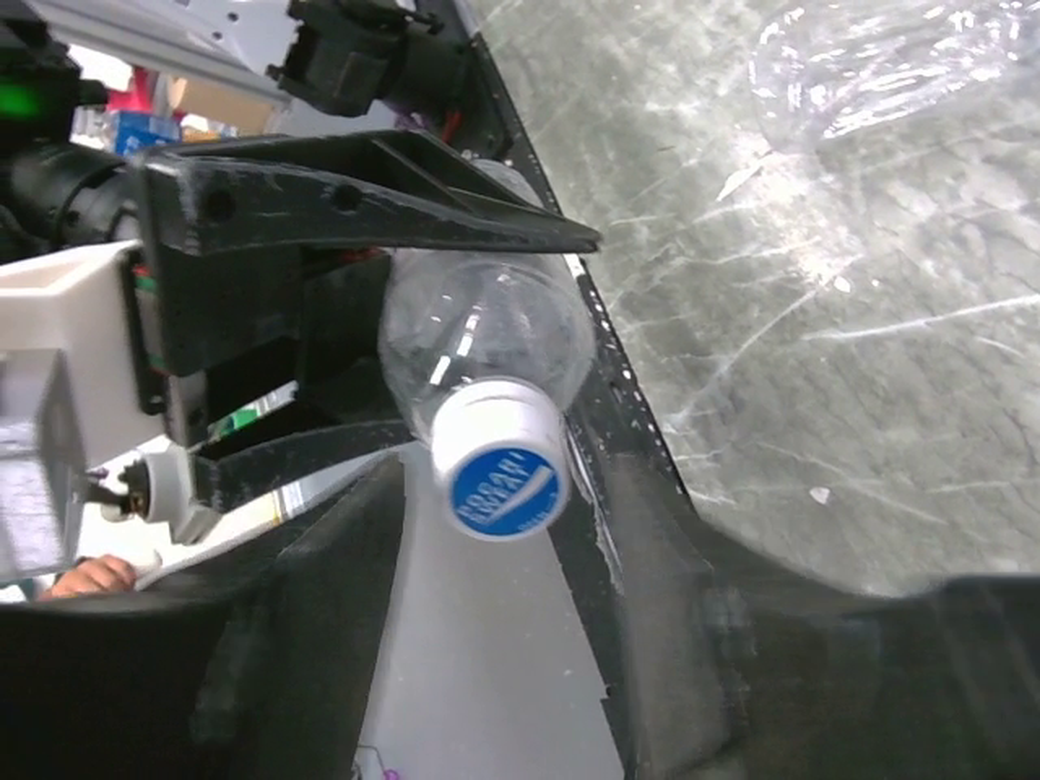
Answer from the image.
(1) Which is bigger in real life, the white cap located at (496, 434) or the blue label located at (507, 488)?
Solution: The white cap.
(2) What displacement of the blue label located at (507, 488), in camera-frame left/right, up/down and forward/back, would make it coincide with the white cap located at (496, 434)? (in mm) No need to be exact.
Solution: Left by 2 millimeters, then up by 12 millimeters, then back by 3 millimeters.
